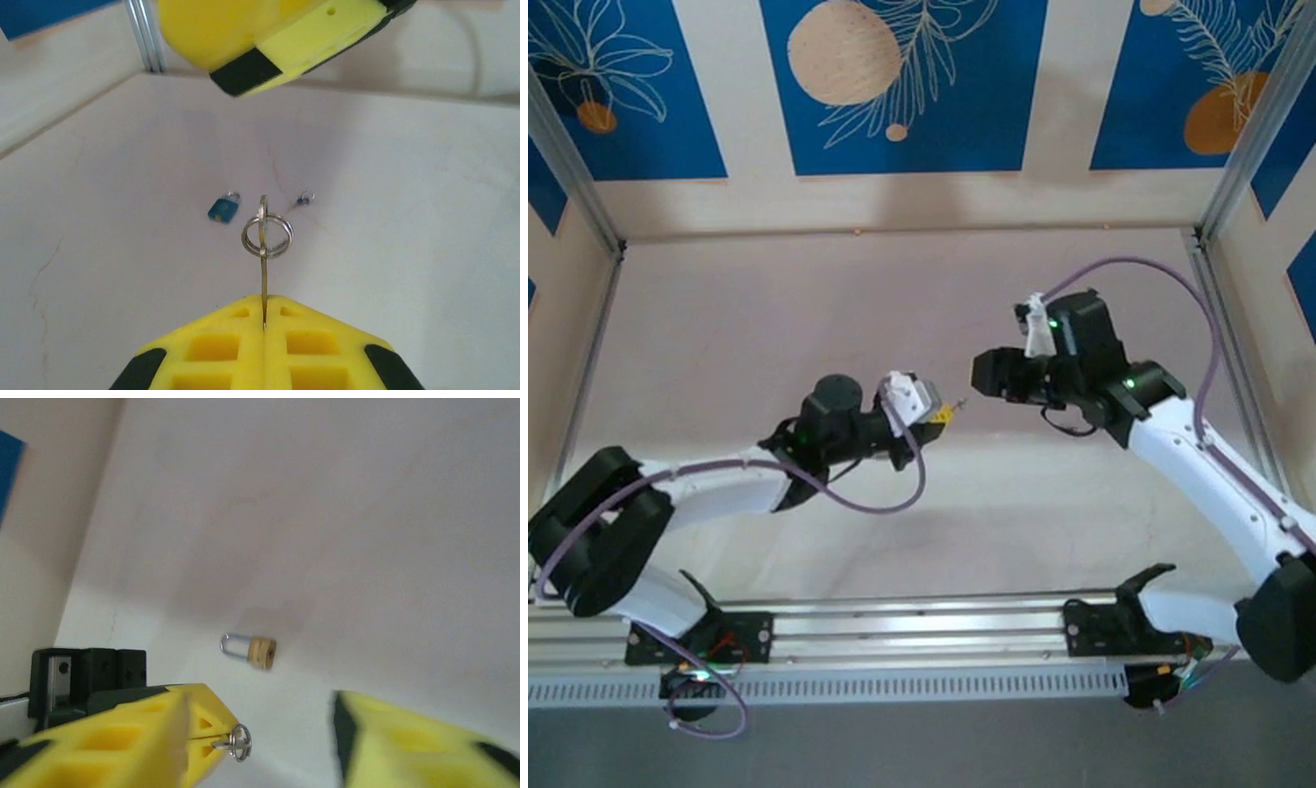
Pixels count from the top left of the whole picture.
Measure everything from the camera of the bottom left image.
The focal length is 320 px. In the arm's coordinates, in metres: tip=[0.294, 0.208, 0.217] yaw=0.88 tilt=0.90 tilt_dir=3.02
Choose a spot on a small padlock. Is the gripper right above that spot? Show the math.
Small padlock: pixel (250, 648)
Spot straight below the gripper: (404, 687)
Gap right in the picture ≈ -0.148 m
Gap up in the picture ≈ 0.036 m
Picture right, in the arm's axes = (cos(yaw), sin(yaw)) = (cos(0.88), sin(0.88)) = (0.637, 0.771)
Picture up, in the arm's axes = (-sin(yaw), cos(yaw)) = (-0.771, 0.637)
Move = gap right × picture right + gap up × picture up = -0.148 × (0.637, 0.771) + 0.036 × (-0.771, 0.637) = (-0.122, -0.091) m
Goal = tip + move = (0.294, 0.208) + (-0.122, -0.091) = (0.172, 0.117) m
Length of the move = √((-0.122)² + (-0.091)²) = 0.152 m
Lined up (within 0.02 m)? 0.152 ≥ 0.02, so no
